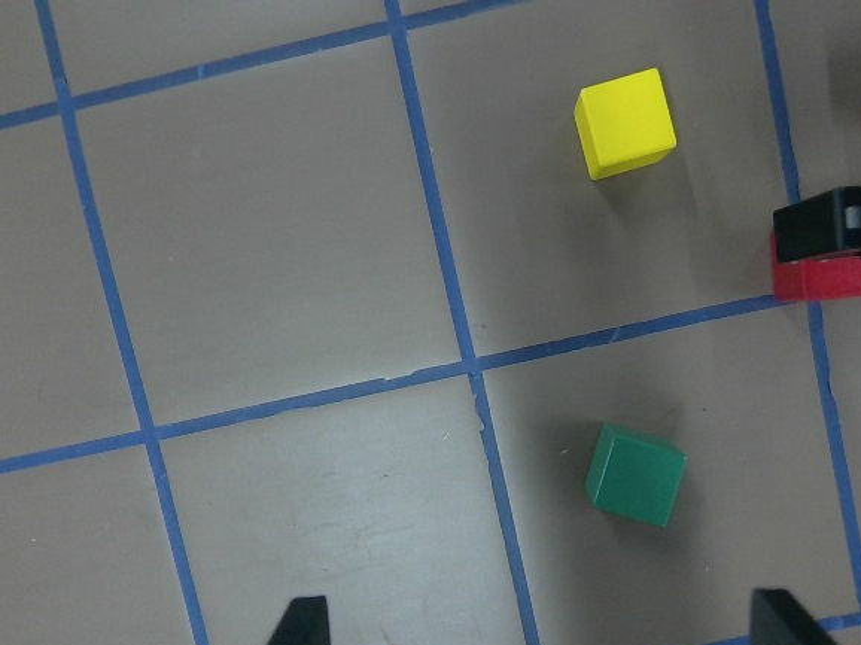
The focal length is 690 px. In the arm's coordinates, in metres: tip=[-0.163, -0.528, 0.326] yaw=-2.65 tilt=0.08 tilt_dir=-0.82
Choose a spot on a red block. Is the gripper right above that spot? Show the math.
Red block: at (849, 276)
Spot straight below the gripper: (512, 424)
Offset right in the image ~ 0.211 m
Offset up in the image ~ 0.096 m
Image right, in the arm's axes = (cos(yaw), sin(yaw)) = (cos(-2.65), sin(-2.65)) = (-0.882, -0.472)
Image up, in the arm's axes = (-sin(yaw), cos(yaw)) = (0.472, -0.882)
Move = offset right * image right + offset up * image up = 0.211 * (-0.882, -0.472) + 0.096 * (0.472, -0.882) = (-0.141, -0.184) m
Target = tip + move = (-0.163, -0.528) + (-0.141, -0.184) = (-0.304, -0.712) m
Distance to move = sqrt((-0.141)**2 + (-0.184)**2) = 0.232 m
Lined up (within 0.02 m)? 0.232 >= 0.02, so no
